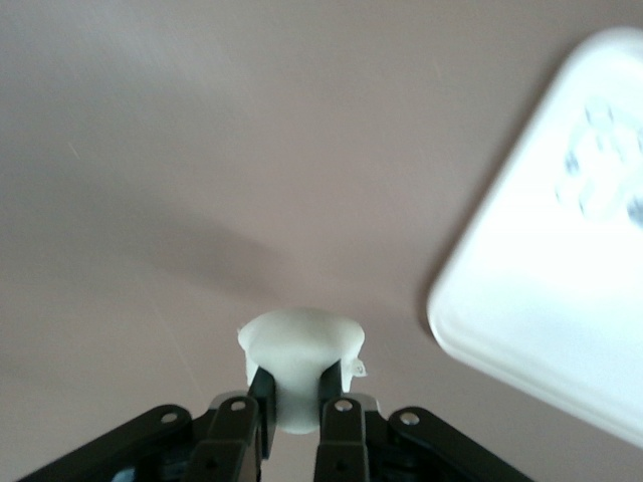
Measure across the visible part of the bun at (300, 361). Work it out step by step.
True span ≈ 4.5 cm
Edge pixels: (300, 309), (300, 434)
Apparent span = 434 - 309 = 125 px
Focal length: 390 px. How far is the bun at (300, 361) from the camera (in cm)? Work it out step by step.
Distance from the camera = focal length · true span / apparent span = 390 · 4.5 / 125 = 14.0 cm
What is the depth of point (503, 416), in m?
0.285
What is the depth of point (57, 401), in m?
0.281
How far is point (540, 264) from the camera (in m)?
0.258
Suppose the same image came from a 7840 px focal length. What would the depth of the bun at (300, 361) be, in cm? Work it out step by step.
Distance from the camera = focal length · true span / apparent span = 7840 · 4.5 / 125 = 282.2 cm
